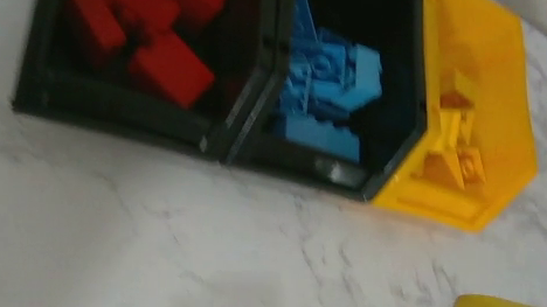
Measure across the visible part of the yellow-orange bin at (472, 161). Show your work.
Real size ≈ 18.4 cm
Opposite edges: (447, 223), (494, 1)
Size in the image = √((494 - 447)² + (223 - 1)²) = 227 px
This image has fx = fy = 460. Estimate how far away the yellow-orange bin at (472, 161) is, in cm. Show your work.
Depth = focal length · real size / size in the image = 460 · 18.4 / 227 = 37.3 cm
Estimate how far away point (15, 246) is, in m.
0.242
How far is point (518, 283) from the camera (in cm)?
43.1
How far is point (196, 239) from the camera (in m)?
0.290
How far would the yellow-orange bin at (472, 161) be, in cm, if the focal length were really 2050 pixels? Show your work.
Depth = focal length · real size / size in the image = 2050 · 18.4 / 227 = 166.2 cm
